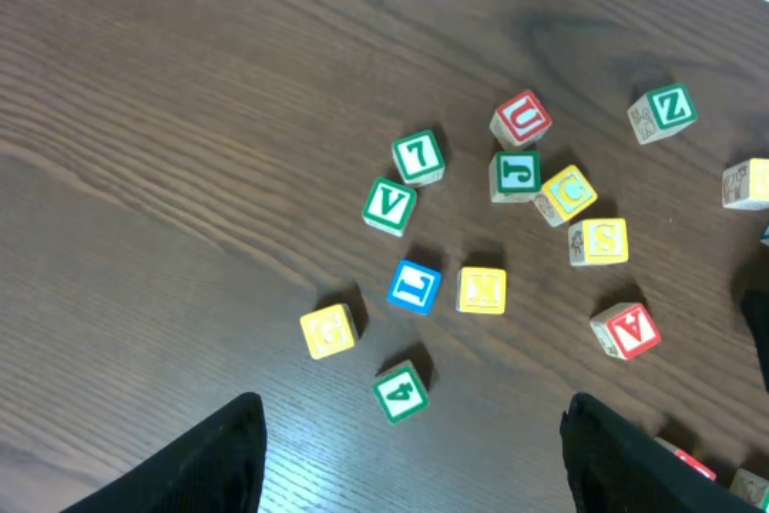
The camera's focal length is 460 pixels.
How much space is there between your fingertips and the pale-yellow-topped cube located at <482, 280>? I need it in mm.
About 224 mm from the pale-yellow-topped cube located at <482, 280>.
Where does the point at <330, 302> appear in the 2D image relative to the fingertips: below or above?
In the 2D image, the point at <330, 302> is above the fingertips.
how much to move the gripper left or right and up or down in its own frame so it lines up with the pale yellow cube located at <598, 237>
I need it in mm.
In the gripper's frame, pointing the fingers straight at the pale yellow cube located at <598, 237> calls for a shift of 129 mm to the right and 55 mm down.
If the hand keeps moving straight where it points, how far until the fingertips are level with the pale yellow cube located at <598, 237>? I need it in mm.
Approx. 220 mm.
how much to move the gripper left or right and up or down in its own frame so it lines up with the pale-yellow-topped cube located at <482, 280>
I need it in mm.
To line the gripper up with the pale-yellow-topped cube located at <482, 280> in its own frame, it should move 49 mm to the right and 80 mm down.
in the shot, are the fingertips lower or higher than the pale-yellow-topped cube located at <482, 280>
In the shot, the fingertips appear lower than the pale-yellow-topped cube located at <482, 280>.
